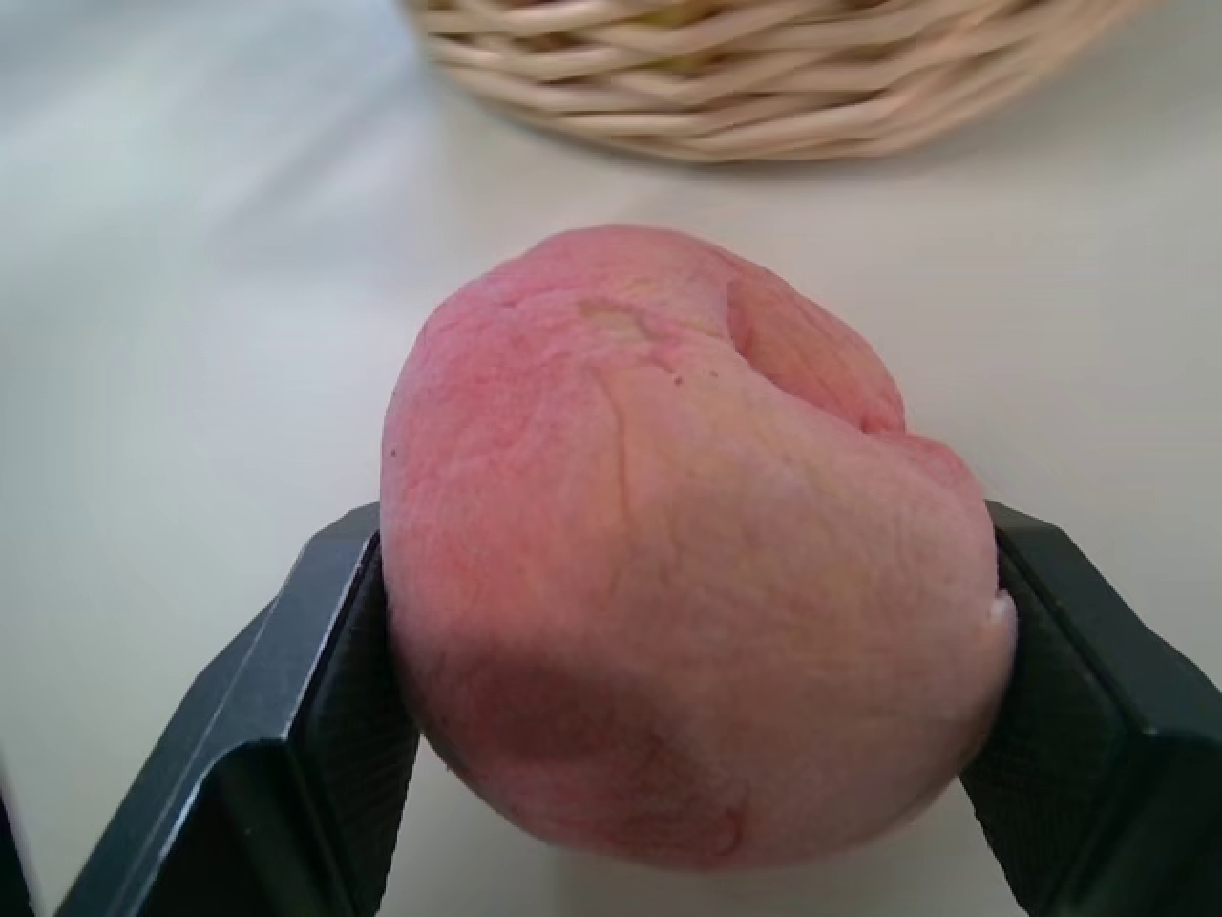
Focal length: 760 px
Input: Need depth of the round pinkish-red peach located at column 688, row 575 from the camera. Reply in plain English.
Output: It's 57 millimeters away.
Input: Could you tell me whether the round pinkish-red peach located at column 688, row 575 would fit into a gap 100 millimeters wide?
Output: yes
